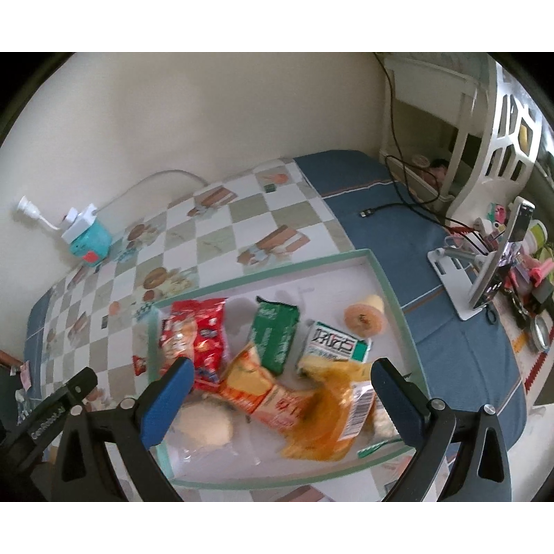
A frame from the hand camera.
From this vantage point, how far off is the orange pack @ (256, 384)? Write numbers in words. sixteen centimetres
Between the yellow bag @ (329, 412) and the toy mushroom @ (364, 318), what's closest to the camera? the yellow bag
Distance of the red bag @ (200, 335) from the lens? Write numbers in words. eighteen centimetres
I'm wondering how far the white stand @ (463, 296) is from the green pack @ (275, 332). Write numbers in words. twenty-six centimetres
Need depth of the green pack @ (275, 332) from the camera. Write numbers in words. twenty-one centimetres
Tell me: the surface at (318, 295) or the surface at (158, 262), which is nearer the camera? the surface at (318, 295)
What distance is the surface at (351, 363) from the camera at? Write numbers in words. sixteen centimetres
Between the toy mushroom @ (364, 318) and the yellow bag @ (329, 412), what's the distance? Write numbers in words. ten centimetres
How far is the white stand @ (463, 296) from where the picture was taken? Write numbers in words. twenty-two centimetres
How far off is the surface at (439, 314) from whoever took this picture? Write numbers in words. twenty-two centimetres
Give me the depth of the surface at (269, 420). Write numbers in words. sixteen centimetres
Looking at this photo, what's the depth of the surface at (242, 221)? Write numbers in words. thirty-three centimetres
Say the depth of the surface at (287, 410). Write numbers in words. sixteen centimetres
